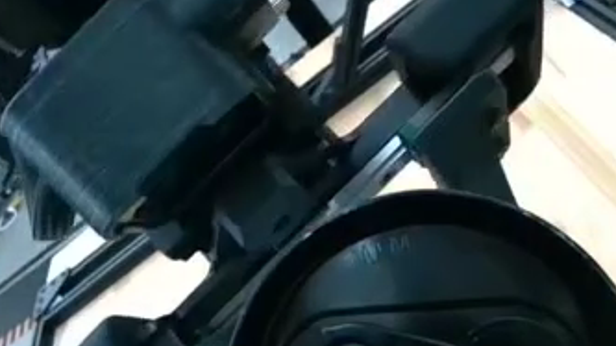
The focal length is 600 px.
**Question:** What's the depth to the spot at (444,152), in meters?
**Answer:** 0.160 m, roughly.

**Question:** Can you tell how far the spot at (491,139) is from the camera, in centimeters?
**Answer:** Maybe 16.1 cm.

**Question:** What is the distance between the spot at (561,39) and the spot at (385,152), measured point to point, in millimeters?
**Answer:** roughly 449 mm

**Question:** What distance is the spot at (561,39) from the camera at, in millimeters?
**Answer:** Maybe 555 mm.

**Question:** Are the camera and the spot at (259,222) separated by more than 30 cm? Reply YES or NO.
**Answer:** NO

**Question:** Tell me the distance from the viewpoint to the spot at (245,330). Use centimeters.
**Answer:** The camera is 8.3 cm from the spot at (245,330).

